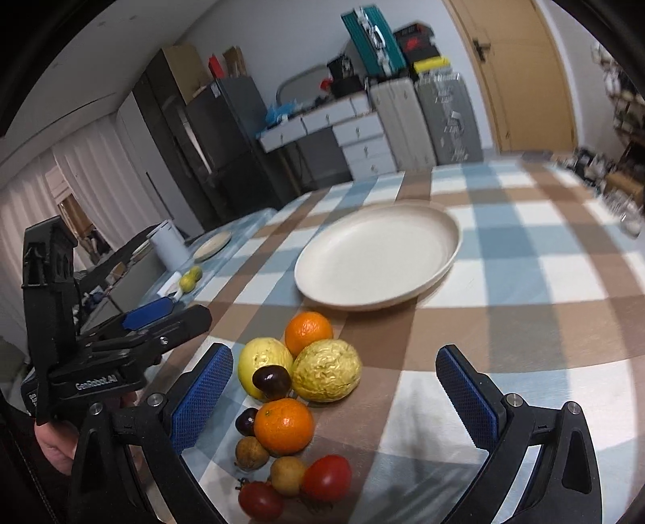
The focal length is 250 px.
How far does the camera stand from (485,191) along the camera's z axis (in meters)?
0.330

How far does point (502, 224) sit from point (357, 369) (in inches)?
9.96

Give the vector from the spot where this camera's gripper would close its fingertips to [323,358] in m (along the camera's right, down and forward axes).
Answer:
(-0.008, 0.015, 0.026)

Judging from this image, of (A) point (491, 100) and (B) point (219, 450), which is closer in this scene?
(B) point (219, 450)

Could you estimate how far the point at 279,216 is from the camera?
604 millimetres

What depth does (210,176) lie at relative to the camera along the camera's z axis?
87.43 inches

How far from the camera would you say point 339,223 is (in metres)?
0.357

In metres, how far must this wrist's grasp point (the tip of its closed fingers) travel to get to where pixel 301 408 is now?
0.061

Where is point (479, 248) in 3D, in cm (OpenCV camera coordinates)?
(16.2, -3.4, 24.1)

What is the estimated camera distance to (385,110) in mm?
1366

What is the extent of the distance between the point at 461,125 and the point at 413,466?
1.774 m

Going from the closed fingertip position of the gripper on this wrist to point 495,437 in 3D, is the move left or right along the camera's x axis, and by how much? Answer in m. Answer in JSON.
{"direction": "right", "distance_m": 0.051}

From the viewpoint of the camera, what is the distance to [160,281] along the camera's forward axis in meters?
0.991

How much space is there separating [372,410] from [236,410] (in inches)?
5.04

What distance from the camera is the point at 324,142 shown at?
2.070m

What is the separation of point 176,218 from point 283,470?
3.591 meters

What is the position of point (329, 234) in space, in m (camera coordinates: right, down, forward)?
(-0.006, -0.064, 0.351)

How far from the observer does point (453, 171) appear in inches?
17.24

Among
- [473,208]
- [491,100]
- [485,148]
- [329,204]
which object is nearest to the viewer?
[473,208]

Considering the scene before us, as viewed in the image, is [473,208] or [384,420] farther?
[473,208]

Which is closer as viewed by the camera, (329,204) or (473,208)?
(473,208)

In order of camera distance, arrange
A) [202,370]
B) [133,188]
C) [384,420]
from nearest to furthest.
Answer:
[202,370]
[384,420]
[133,188]

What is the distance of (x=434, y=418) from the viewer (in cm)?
13.4

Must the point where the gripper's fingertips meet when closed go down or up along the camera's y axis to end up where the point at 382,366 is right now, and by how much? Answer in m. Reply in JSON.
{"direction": "down", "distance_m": 0.032}

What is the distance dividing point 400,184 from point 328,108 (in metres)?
1.453

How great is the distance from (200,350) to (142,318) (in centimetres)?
11.3

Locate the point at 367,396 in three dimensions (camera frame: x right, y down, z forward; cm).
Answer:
(2.5, 8.7, 16.8)
